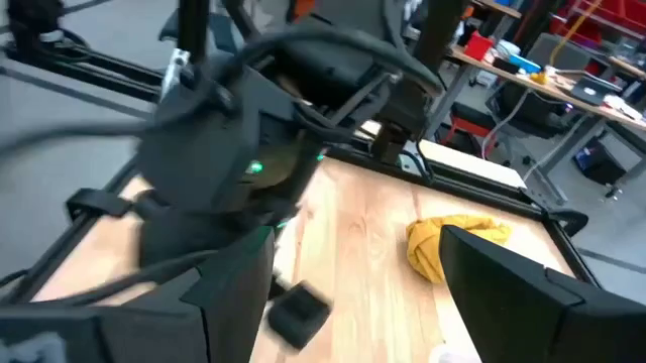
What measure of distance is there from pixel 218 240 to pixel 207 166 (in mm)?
55

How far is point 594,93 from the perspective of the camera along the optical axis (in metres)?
2.063

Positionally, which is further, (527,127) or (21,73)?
(527,127)

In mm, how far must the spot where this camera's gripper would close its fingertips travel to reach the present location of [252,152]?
65

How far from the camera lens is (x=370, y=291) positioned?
406 millimetres

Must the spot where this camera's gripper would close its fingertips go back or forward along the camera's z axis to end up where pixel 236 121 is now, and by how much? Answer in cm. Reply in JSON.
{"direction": "forward", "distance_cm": 3.5}

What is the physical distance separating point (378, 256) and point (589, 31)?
5059 mm

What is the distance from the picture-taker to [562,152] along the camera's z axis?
2.681 metres

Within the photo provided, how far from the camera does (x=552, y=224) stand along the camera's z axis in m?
0.642

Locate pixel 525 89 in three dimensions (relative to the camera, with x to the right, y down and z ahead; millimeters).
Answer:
(1426, -667, 2296)

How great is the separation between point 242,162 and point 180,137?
0.034 m

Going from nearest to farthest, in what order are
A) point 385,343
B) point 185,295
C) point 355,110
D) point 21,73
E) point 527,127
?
point 185,295 < point 355,110 < point 385,343 < point 21,73 < point 527,127

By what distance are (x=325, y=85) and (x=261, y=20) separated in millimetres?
2517

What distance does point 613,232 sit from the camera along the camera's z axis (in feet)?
8.371

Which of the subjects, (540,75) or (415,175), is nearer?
(415,175)

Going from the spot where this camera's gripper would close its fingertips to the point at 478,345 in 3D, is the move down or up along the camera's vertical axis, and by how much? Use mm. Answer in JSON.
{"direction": "down", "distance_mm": 23}

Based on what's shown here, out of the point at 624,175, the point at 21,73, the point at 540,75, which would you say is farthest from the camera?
the point at 624,175

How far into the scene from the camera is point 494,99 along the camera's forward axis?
2.696 metres

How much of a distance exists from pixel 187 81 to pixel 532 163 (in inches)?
129.98

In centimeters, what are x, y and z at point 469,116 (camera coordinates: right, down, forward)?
(112.0, -51.3, 249.8)

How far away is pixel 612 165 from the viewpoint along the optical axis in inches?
122.59

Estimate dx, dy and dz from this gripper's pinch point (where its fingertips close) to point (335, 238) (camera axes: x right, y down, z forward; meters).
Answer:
(0.006, 0.057, 0.343)

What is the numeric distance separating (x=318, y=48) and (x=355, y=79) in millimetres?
27

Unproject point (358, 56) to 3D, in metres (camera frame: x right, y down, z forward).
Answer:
(0.020, -0.073, 0.188)

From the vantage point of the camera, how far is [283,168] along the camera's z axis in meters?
0.182

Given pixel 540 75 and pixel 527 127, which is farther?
pixel 527 127

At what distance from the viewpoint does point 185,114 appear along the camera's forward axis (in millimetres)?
151
